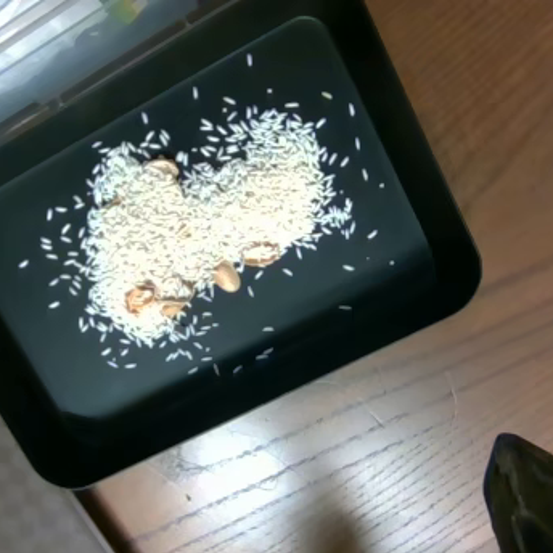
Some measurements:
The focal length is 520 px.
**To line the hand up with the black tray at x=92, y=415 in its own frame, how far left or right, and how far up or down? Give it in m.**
To line the gripper up with the black tray at x=92, y=415 in its own frame, it should move 0.084 meters left and 0.142 meters down.

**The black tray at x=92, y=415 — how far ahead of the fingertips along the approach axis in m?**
Projected onto the approach axis, the distance from the fingertips to the black tray at x=92, y=415 comes to 0.196 meters.

